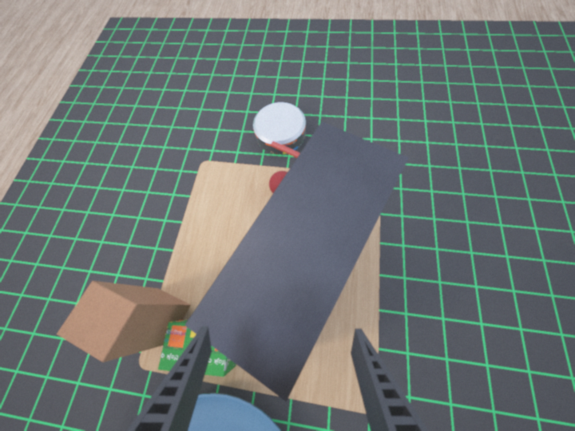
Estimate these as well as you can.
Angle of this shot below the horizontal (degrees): 69
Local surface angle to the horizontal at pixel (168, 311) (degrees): 90
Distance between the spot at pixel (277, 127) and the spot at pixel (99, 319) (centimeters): 32.4
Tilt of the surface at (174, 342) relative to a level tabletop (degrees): 0
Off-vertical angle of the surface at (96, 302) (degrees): 90
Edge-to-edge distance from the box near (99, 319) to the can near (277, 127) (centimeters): 25.8
